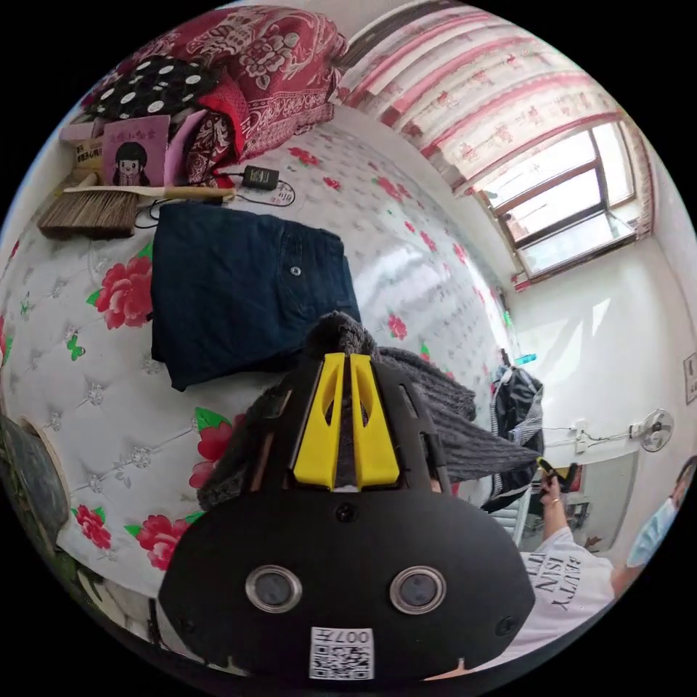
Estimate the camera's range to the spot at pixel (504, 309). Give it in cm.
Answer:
Approximately 214.8 cm.
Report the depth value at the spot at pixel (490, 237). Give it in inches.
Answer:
It's 63.5 in away.
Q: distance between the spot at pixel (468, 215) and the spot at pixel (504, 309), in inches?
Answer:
Close to 52.4 in.
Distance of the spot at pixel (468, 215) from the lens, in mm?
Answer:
It's 1454 mm away.
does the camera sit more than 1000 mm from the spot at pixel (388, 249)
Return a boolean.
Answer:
false
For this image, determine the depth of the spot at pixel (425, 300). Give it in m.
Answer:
The camera is 0.827 m from the spot at pixel (425, 300).
